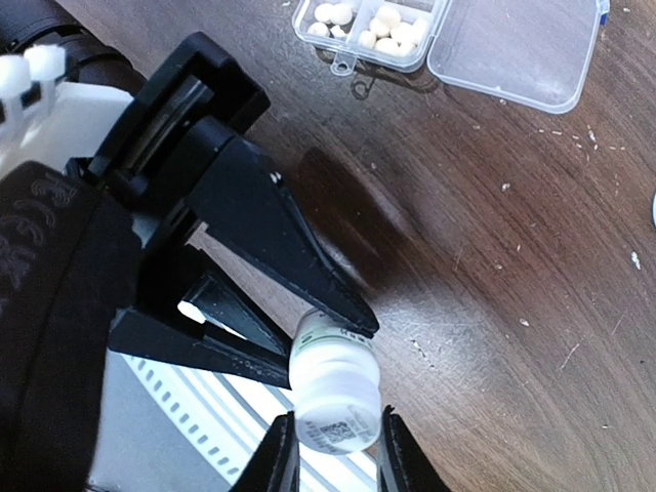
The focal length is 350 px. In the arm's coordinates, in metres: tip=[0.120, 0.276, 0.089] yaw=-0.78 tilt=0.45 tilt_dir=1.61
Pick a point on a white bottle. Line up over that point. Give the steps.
White bottle: pixel (333, 366)
Spot straight below the gripper: (338, 430)
Offset right in the image ≈ -0.003 m
Offset up in the image ≈ 0.020 m
Image right, in the arm's axes = (cos(yaw), sin(yaw)) = (cos(-0.78), sin(-0.78)) = (0.711, -0.703)
Image up, in the arm's axes = (-sin(yaw), cos(yaw)) = (0.703, 0.711)
Move = offset right · image right + offset up · image up = -0.003 · (0.711, -0.703) + 0.020 · (0.703, 0.711) = (0.012, 0.016) m
Target = tip + move = (0.120, 0.276) + (0.012, 0.016) = (0.132, 0.292) m
Distance to move = √(0.012² + 0.016²) = 0.02000 m
Lined up before moving (within 0.02 m)? 0.02000 ≥ 0.02, so no
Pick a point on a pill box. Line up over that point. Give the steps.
Pill box: pixel (523, 51)
Spot straight below the gripper: (338, 430)
Offset right in the image ≈ 0.067 m
Offset up in the image ≈ 0.137 m
Image right, in the arm's axes = (cos(yaw), sin(yaw)) = (cos(-0.78), sin(-0.78)) = (0.711, -0.703)
Image up, in the arm's axes = (-sin(yaw), cos(yaw)) = (0.703, 0.711)
Move = offset right · image right + offset up · image up = 0.067 · (0.711, -0.703) + 0.137 · (0.703, 0.711) = (0.144, 0.050) m
Target = tip + move = (0.120, 0.276) + (0.144, 0.050) = (0.264, 0.326) m
Distance to move = √(0.144² + 0.050²) = 0.152 m
Lined up before moving (within 0.02 m)? 0.152 ≥ 0.02, so no
